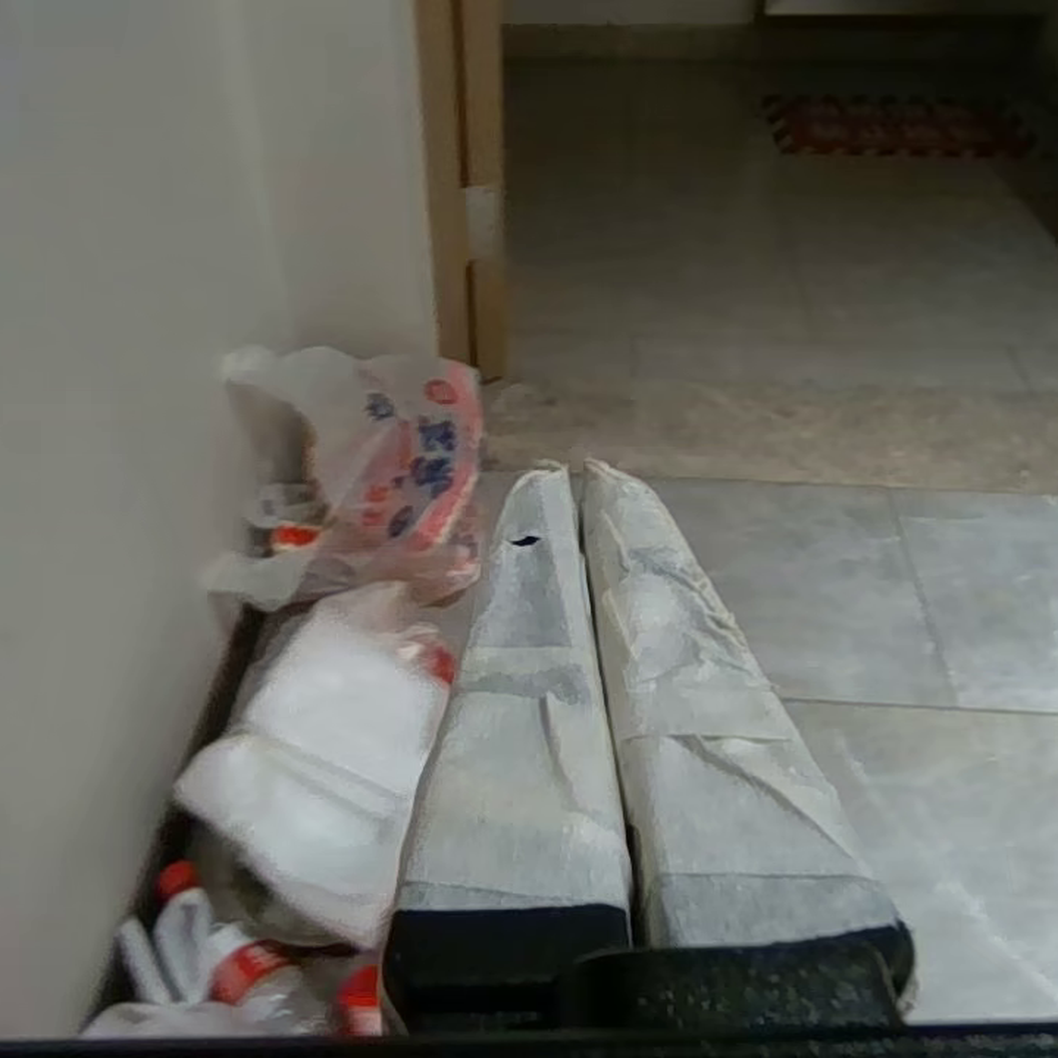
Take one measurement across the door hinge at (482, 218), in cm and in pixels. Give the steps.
Physical span ≈ 9.4 cm
Edges: (482, 185), (482, 259)
Span in pixels = 259 - 185 = 74 px
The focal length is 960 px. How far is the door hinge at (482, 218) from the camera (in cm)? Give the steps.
Depth = focal length · physical span / span in pixels = 960 · 9.4 / 74 = 121.9 cm
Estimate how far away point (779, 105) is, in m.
2.387
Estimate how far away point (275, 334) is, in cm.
112.0
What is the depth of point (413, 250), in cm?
113.3
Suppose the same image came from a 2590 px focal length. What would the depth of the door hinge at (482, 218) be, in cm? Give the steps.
Depth = focal length · physical span / span in pixels = 2590 · 9.4 / 74 = 329.0 cm
